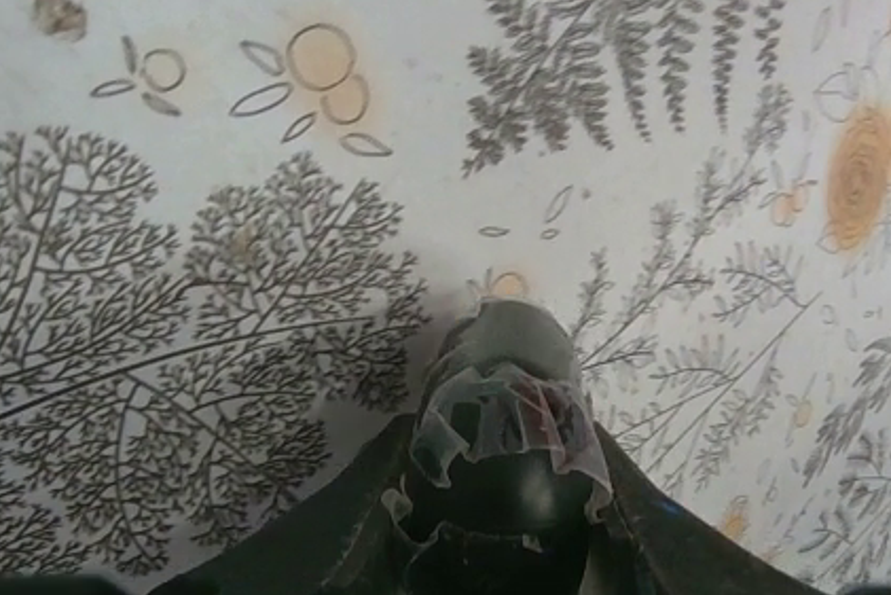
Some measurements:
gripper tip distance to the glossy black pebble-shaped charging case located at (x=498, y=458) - 5.3 centimeters
